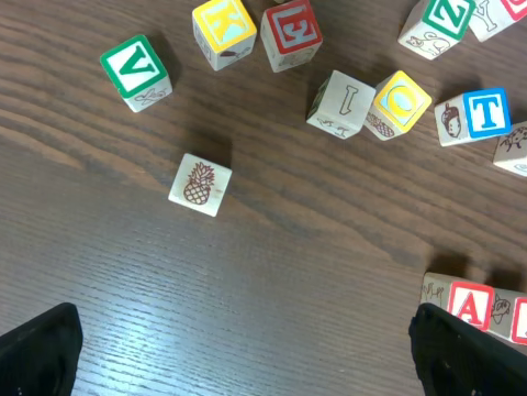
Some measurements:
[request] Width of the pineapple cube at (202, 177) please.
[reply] 2.9 cm
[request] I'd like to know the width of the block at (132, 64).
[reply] 3.0 cm
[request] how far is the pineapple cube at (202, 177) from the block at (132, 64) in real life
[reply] 7.8 cm
